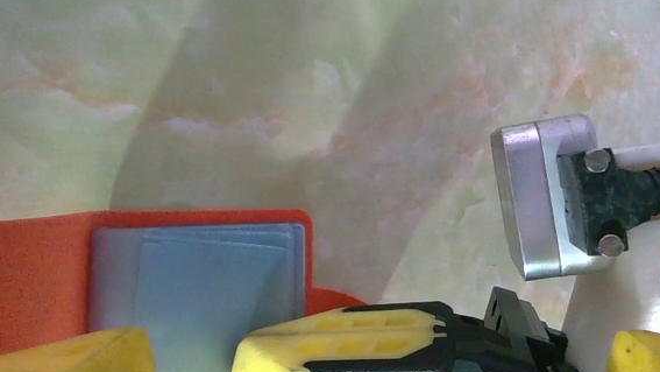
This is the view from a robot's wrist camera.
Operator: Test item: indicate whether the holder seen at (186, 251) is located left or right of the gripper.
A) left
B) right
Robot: A)
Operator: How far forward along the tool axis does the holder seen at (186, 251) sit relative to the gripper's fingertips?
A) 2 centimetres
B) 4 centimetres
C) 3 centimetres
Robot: B)
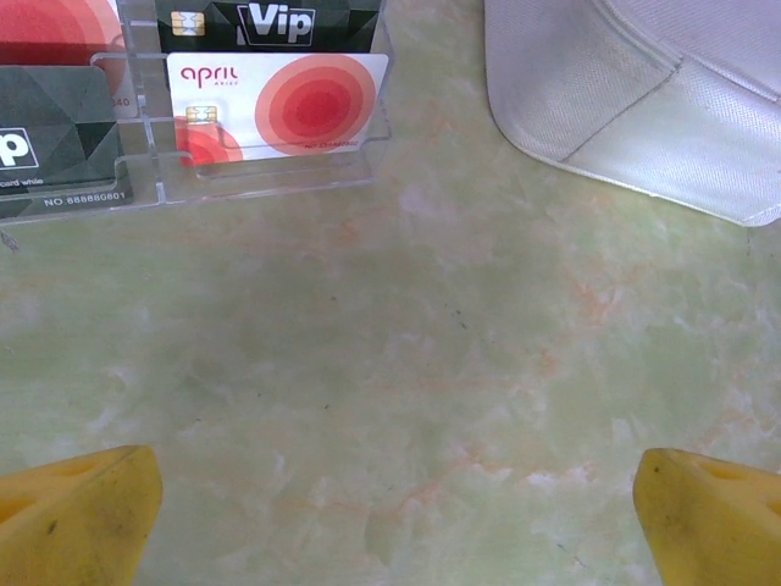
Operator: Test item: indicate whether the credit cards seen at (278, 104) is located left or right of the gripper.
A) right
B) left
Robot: B)
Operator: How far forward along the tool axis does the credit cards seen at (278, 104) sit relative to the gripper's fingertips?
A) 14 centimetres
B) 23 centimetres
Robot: A)
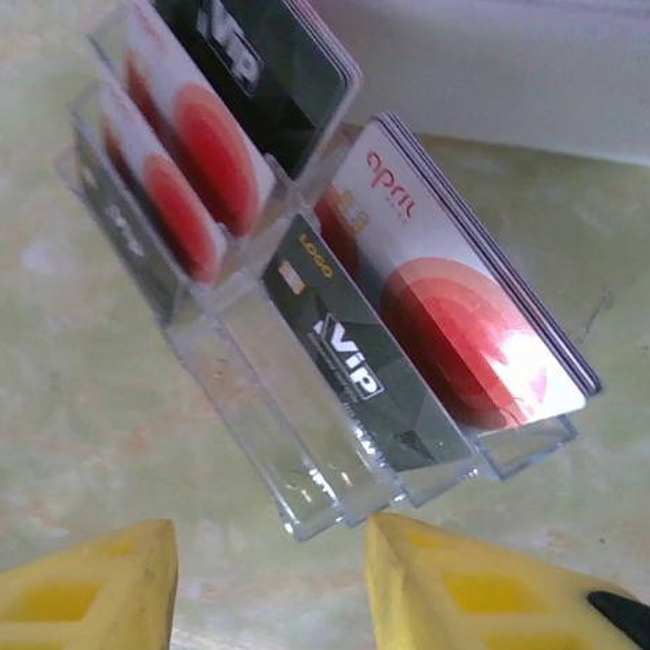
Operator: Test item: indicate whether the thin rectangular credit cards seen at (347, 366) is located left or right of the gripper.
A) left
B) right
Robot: B)
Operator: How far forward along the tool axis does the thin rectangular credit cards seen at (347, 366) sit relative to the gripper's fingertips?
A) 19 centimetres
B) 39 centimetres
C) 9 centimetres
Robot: C)
